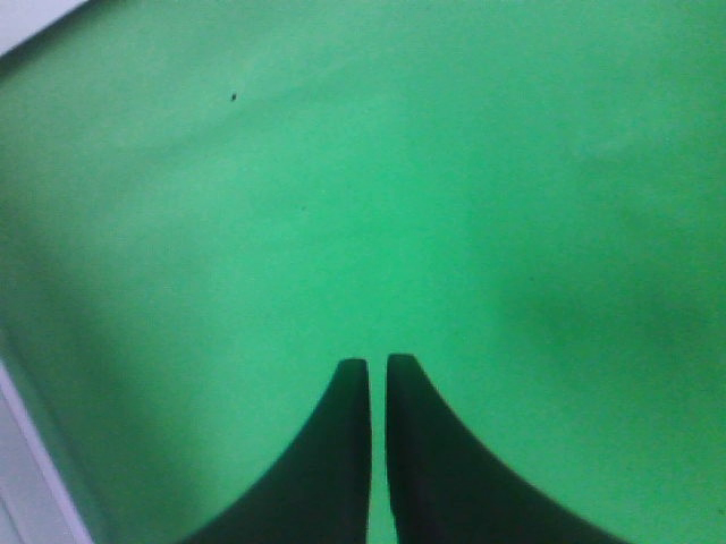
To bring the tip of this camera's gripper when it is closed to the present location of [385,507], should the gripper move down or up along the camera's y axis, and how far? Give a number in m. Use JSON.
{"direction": "down", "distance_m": 0.042}

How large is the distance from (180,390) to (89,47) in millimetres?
161

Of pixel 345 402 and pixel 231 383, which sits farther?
pixel 231 383

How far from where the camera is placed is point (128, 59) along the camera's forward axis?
0.802 ft

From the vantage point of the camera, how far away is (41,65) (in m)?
0.278

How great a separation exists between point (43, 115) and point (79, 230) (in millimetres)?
66

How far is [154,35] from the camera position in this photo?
0.237 m

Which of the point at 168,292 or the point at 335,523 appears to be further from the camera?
the point at 168,292

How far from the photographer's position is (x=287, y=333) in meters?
0.197

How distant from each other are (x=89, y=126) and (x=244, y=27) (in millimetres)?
94

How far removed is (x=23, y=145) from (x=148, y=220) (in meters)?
0.104

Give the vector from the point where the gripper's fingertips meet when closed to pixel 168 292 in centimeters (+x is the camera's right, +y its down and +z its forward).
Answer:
(-8.2, -2.3, 10.9)

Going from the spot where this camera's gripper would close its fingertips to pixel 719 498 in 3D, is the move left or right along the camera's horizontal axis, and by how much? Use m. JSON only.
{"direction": "right", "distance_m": 0.080}

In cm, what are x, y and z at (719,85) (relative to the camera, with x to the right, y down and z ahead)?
(8.7, -4.0, 13.9)

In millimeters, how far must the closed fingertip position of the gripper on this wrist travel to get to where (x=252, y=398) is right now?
98

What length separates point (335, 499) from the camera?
7.0cm

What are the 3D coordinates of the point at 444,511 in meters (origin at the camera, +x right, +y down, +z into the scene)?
(0.009, 0.030, 0.066)

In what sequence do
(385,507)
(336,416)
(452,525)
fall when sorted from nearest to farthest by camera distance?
(452,525) → (336,416) → (385,507)

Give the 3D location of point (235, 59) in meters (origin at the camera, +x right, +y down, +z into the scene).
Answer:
(-0.048, -0.072, 0.213)

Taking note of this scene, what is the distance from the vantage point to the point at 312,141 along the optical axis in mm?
197

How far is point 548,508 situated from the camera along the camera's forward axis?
0.220ft

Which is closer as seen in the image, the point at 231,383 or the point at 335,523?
the point at 335,523

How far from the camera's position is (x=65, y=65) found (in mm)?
268

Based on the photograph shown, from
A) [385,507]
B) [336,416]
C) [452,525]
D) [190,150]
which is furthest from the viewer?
[190,150]

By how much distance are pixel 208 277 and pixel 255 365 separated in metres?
0.039

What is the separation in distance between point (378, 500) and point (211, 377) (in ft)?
0.248

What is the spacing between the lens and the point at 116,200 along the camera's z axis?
243 millimetres
